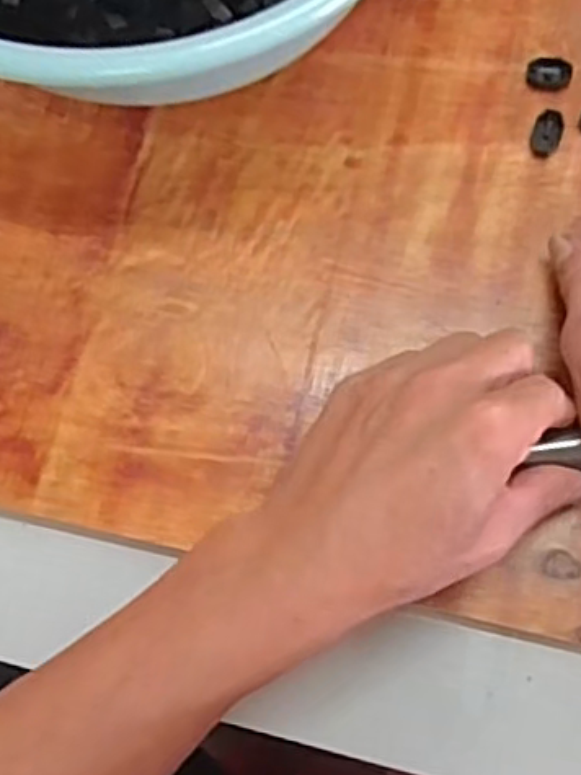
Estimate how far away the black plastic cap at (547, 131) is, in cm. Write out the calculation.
Endpoints: (554, 109), (539, 159)
True size ≈ 2.5 cm
Size in the image = sqrt((554 - 539)^2 + (159 - 109)^2) = 52 px
Focal length ≈ 930 px
Depth = focal length * true size / size in the image = 930 * 2.5 / 52 = 44.7 cm
